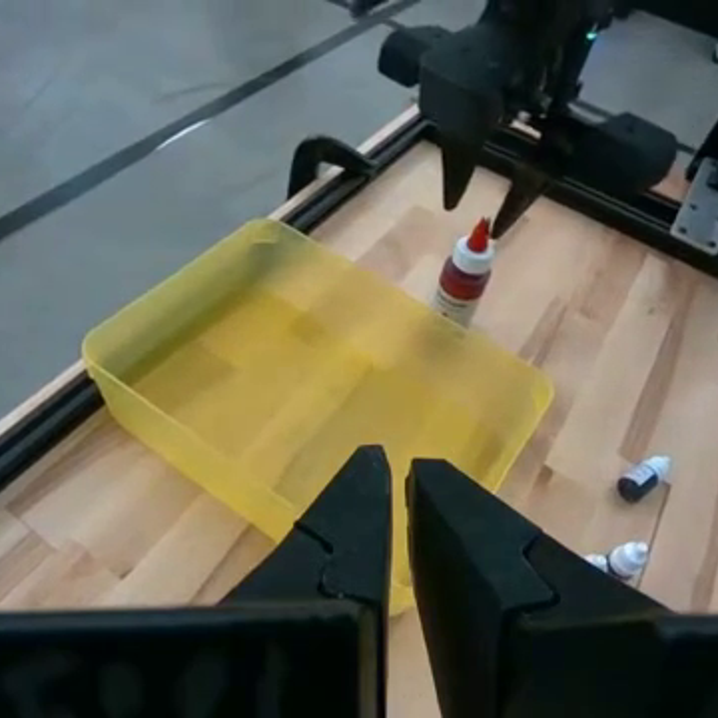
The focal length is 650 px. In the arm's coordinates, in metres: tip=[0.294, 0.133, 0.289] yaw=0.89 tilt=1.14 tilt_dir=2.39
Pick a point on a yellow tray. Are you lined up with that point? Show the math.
Yellow tray: pixel (272, 361)
Going straight down, the gripper lands: below the image
Gap right in the image ≈ -0.028 m
Gap up in the image ≈ 0.285 m
Image right, in the arm's axes = (cos(yaw), sin(yaw)) = (cos(0.89), sin(0.89)) = (0.629, 0.777)
Image up, in the arm's axes = (-sin(yaw), cos(yaw)) = (-0.777, 0.629)
Move = gap right * image right + gap up * image up = -0.028 * (0.629, 0.777) + 0.285 * (-0.777, 0.629) = (-0.239, 0.158) m
New position = tip + move = (0.294, 0.133) + (-0.239, 0.158) = (0.055, 0.291) m
Distance to move = sqrt((-0.239)^2 + 0.158^2) = 0.287 m
Lined up (within 0.02 m)? 0.287 >= 0.02, so no
